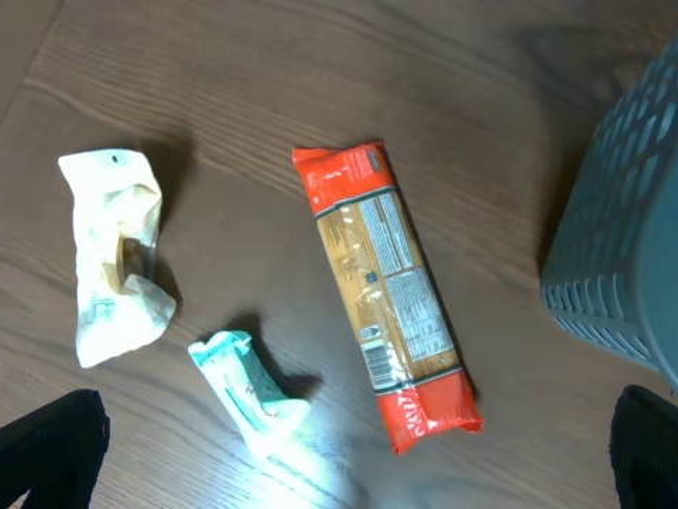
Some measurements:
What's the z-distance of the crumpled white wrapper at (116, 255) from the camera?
Roughly 44.2cm from the viewpoint.
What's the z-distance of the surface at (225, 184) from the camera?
Roughly 49.6cm from the viewpoint.
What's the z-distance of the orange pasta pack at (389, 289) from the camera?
Roughly 43.6cm from the viewpoint.
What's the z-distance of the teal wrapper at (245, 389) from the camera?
Roughly 41.9cm from the viewpoint.
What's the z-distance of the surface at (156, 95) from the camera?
Roughly 51.5cm from the viewpoint.
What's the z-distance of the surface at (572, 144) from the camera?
Roughly 47.7cm from the viewpoint.
